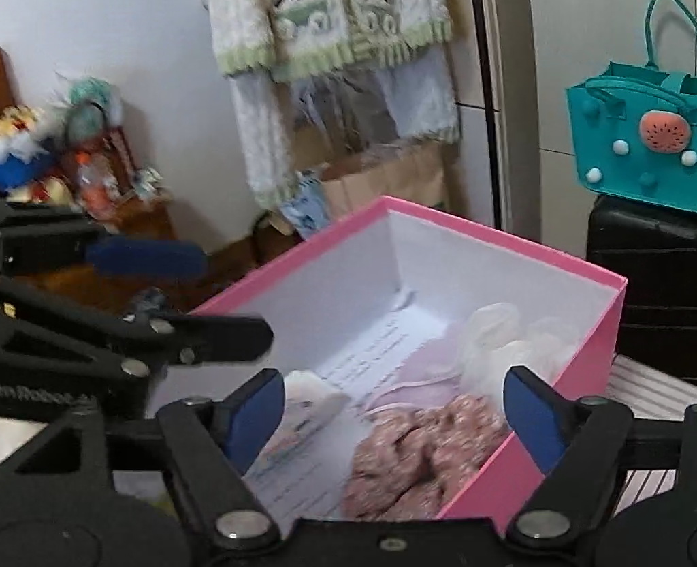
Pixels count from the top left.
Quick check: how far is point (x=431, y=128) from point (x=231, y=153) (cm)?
72.9 centimeters

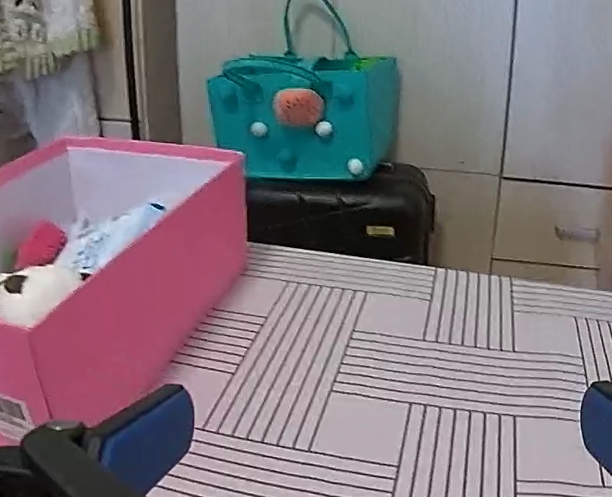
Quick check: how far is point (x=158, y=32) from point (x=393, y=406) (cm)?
128.9 centimeters

